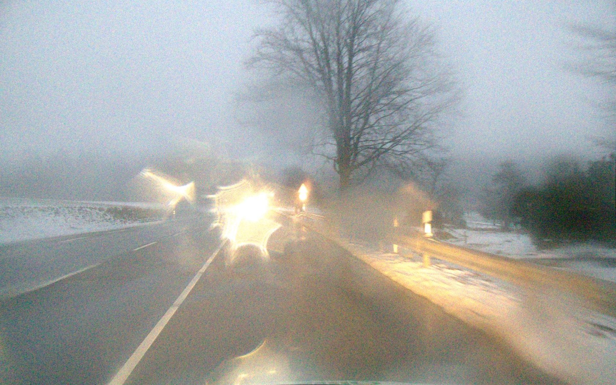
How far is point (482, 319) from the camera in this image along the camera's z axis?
631 cm

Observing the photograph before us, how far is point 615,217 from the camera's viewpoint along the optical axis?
18.7 m

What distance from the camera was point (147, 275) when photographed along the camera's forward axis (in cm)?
1071

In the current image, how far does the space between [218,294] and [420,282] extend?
3.42 meters

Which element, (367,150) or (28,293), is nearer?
(28,293)

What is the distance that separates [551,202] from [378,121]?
1114cm

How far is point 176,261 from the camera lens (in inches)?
507

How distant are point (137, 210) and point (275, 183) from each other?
12.8 metres

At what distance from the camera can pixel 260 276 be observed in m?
10.4

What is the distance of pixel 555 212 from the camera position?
19826mm

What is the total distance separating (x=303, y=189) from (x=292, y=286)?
3671 cm

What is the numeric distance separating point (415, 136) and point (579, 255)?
1196 cm

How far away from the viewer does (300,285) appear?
9254mm

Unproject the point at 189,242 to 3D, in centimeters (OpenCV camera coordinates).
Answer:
(-433, 178, 1819)

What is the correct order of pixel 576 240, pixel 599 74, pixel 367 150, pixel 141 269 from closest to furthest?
pixel 599 74 → pixel 141 269 → pixel 576 240 → pixel 367 150

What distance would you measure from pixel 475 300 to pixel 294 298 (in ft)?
8.96

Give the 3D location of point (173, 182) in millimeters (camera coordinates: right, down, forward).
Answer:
(-11986, -536, 44342)

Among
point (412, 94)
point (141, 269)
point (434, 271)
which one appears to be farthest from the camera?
point (412, 94)

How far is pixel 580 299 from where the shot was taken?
16.9 feet

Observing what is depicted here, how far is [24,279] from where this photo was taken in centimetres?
1054

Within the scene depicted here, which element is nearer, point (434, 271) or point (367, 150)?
point (434, 271)

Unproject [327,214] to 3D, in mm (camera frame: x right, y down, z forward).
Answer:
(1236, 2122, 45773)

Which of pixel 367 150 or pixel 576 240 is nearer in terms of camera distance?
pixel 576 240
